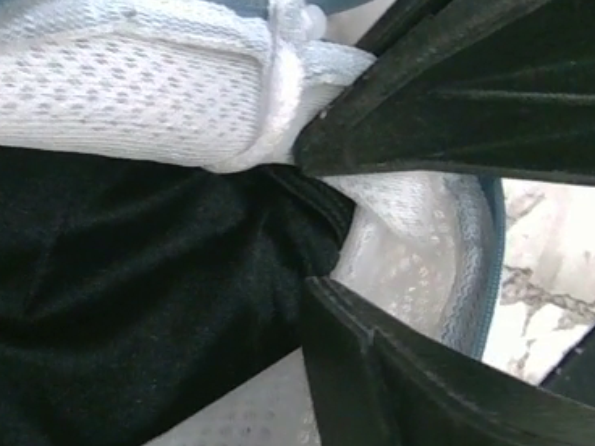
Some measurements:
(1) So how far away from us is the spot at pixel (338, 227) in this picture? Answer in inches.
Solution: 8.3
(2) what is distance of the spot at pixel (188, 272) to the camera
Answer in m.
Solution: 0.198
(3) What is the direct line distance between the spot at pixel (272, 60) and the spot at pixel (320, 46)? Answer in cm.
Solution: 1.3
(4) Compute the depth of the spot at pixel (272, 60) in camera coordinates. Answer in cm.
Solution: 14.2
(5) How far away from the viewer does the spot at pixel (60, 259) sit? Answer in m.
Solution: 0.180
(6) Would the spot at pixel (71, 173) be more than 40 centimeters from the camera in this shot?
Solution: No.
